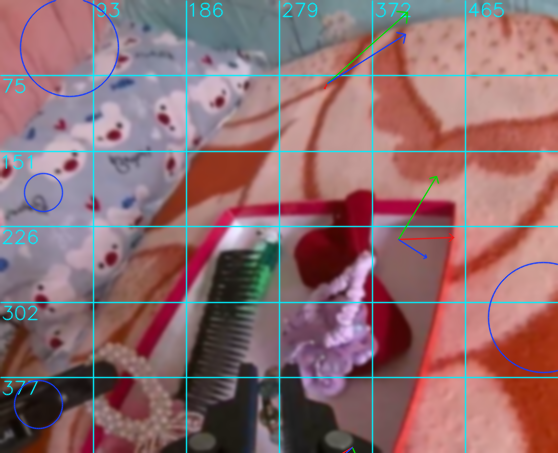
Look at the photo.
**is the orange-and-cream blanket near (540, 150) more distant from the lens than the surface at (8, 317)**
no

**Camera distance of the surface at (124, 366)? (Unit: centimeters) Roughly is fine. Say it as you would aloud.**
nineteen centimetres

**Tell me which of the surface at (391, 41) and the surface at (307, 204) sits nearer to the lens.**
the surface at (307, 204)

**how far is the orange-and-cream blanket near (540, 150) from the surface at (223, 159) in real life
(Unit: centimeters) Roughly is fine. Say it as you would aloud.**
thirty-eight centimetres

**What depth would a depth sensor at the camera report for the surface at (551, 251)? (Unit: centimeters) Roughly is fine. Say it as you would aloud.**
eighteen centimetres

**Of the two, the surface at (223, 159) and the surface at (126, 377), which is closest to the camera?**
the surface at (126, 377)

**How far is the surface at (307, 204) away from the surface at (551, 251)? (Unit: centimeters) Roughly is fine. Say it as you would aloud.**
nineteen centimetres

